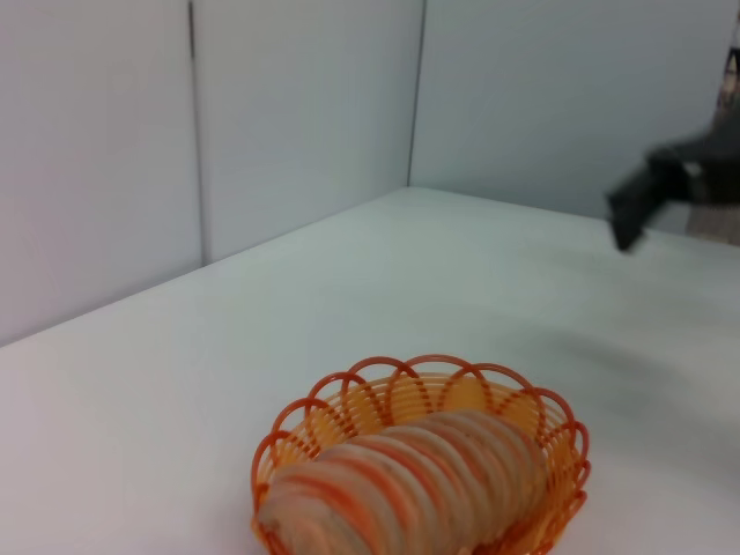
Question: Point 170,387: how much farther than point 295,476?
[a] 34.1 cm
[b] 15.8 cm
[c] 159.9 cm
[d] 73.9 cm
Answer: b

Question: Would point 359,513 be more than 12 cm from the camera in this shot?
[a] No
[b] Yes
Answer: b

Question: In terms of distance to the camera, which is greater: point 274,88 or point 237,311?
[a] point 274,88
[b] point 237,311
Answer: a

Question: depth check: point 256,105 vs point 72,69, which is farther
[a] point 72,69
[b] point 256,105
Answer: b

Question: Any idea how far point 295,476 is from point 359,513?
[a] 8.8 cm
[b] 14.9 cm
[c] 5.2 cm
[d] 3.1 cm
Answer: d

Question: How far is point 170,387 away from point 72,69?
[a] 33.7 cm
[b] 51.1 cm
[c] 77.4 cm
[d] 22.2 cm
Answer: d

